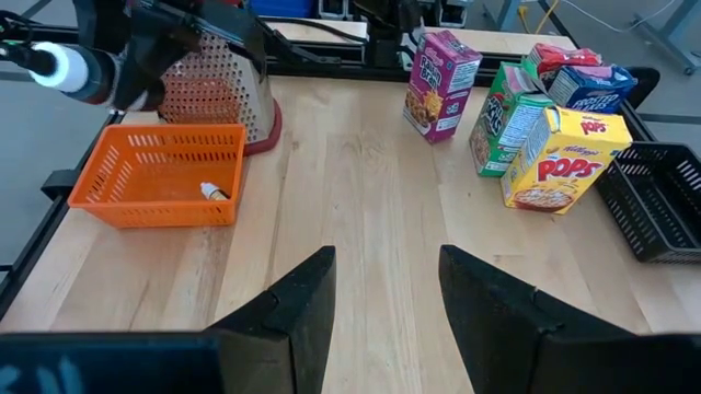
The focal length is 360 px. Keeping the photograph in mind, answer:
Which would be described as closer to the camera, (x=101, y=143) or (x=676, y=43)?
(x=101, y=143)

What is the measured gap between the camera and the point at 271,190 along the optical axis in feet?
1.372

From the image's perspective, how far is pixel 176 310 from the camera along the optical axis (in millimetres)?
327

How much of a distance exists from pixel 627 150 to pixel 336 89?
397 mm

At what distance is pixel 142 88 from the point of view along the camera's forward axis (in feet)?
0.907

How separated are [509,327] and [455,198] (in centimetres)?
37.6

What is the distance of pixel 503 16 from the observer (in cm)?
245.6

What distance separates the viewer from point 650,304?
1.178 ft

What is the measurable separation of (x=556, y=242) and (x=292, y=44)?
0.456 metres

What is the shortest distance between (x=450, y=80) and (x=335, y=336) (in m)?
0.305

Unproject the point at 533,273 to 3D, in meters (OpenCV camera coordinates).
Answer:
(0.193, 0.078, 0.373)

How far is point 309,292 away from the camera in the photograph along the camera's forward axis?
7.2 cm

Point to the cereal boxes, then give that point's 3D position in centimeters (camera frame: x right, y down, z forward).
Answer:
[549,142], at (19.0, -5.5, 33.9)

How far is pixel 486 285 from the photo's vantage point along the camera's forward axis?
2.99 inches

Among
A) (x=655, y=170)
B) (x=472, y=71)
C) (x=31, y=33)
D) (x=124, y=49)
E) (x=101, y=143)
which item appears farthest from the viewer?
(x=31, y=33)

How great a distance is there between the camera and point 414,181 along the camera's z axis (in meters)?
0.442

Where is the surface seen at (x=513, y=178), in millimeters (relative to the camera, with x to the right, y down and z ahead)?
(186, -23, 407)

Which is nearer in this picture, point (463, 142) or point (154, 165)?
point (154, 165)
